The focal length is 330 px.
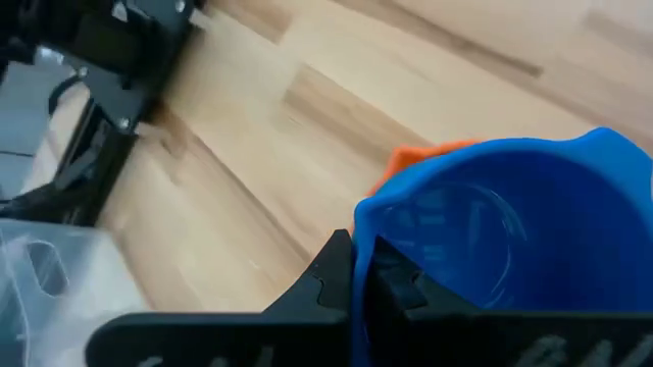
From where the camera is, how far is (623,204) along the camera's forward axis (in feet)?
0.30

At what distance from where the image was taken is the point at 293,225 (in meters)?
0.21

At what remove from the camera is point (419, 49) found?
17.9 cm

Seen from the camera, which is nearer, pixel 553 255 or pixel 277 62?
pixel 553 255

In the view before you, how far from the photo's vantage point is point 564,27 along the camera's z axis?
14.5 centimetres

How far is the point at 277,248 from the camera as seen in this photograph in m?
0.21

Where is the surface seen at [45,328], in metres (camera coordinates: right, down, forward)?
(-0.308, 0.158, 0.363)

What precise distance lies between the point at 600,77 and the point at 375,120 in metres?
0.10

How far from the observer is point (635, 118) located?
0.13 metres

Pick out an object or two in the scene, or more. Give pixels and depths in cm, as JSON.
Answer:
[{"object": "basket", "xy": [41, 275], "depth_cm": 33.2}]

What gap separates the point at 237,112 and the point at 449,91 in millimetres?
153

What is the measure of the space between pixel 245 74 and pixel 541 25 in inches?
7.39

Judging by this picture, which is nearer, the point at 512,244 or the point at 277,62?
the point at 512,244

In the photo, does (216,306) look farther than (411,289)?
Yes

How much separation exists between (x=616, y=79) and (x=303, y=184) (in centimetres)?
15.8

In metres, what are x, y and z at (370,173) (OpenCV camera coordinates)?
(0.027, -0.007, 0.186)

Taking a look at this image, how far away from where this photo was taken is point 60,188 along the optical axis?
0.31 meters

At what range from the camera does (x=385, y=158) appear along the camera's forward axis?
182 mm
